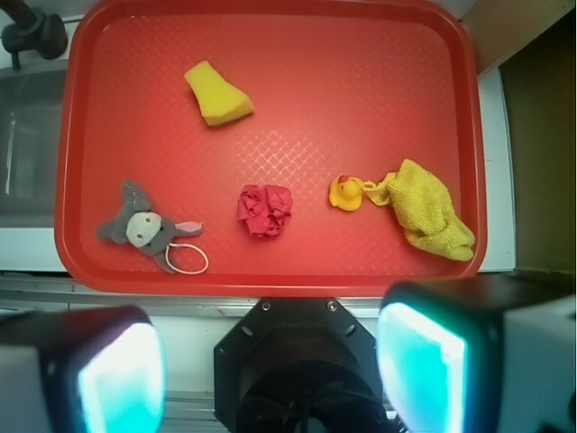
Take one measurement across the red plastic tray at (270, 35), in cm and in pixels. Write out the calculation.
Actual span ≈ 41.9 cm
Opposite edges: (59, 148), (481, 148)
Apparent span = 481 − 59 = 422 px
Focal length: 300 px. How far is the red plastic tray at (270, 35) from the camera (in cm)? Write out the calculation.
Depth = focal length × actual span / apparent span = 300 × 41.9 / 422 = 29.8 cm
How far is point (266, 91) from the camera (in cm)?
30.2
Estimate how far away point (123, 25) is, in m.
0.30
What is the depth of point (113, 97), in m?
0.30
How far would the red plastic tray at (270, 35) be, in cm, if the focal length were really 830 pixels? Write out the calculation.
Depth = focal length × actual span / apparent span = 830 × 41.9 / 422 = 82.4 cm
